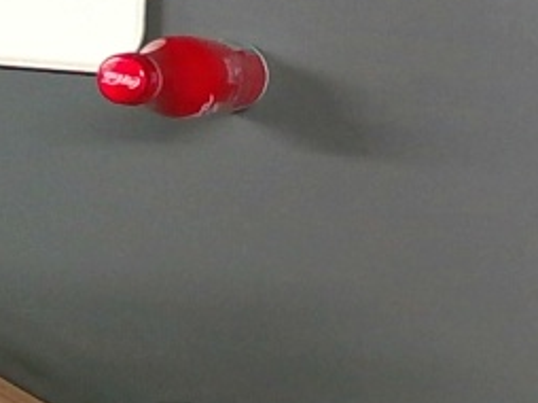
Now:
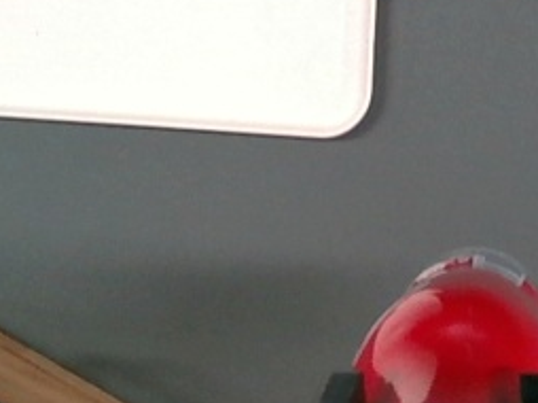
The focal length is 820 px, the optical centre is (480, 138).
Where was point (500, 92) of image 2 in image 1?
[268, 32]
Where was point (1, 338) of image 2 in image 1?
out of view
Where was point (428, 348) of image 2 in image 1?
moved
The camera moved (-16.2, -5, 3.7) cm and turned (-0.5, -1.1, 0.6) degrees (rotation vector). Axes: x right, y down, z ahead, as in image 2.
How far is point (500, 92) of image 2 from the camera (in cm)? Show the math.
In image 1: (268, 32)
Lens distortion: small
Without the rotation = (268, 32) rotated by (0.5, 1.1, -0.6) degrees = (283, 27)
Shift in x = 283 - 500 = -217 px
Pixels from centre = 283 - 480 = -197 px
Depth = (focal length * move right - pixels from centre * move ahead) / shift = (820 * (-16.2) - (-197) * 3.7) / (-217) = (-13284 - (-728.9)) / (-217) = -12555.1 / (-217) = 57.9 cm
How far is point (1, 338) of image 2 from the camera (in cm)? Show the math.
In image 1: out of view, so can't triangulate
Depth by eye ~ 58.7 cm
